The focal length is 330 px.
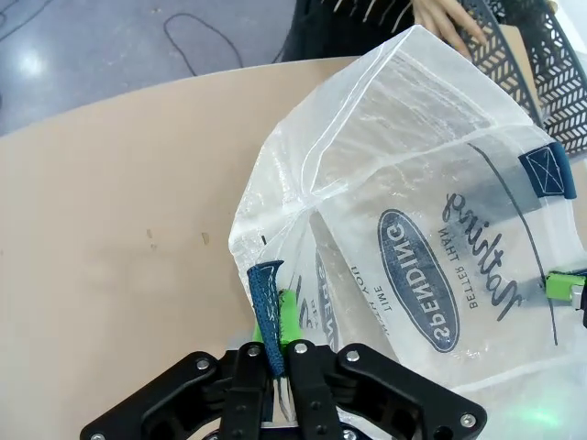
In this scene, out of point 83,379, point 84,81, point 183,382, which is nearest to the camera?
point 183,382

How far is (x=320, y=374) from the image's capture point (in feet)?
0.314

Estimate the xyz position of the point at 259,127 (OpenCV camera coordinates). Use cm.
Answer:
(-4.7, -12.5, 36.3)

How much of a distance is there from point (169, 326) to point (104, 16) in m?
1.714

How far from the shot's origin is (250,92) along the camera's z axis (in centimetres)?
36.6

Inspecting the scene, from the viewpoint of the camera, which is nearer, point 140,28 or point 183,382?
point 183,382

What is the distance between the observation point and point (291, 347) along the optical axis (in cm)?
11.2

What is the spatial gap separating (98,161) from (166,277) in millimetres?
151

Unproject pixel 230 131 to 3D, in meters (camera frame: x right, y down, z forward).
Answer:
(-0.078, -0.119, 0.355)

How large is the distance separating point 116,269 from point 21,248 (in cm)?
12.5

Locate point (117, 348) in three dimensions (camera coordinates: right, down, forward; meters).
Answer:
(-0.189, 0.116, 0.295)

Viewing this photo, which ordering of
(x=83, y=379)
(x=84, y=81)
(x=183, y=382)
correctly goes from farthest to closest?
(x=84, y=81) → (x=83, y=379) → (x=183, y=382)

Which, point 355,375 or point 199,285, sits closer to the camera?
point 355,375

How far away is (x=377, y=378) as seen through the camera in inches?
3.71

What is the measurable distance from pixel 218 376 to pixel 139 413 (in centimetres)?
3.1

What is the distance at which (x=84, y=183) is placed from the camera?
1.007 ft

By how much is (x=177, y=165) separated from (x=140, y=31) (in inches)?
55.33

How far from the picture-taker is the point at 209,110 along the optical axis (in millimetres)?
352

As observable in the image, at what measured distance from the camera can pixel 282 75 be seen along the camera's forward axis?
379 mm

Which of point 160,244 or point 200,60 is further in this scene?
point 200,60

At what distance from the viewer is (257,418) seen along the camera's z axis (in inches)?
3.06

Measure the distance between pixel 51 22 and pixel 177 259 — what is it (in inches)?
72.25

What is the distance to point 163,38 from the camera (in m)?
1.250
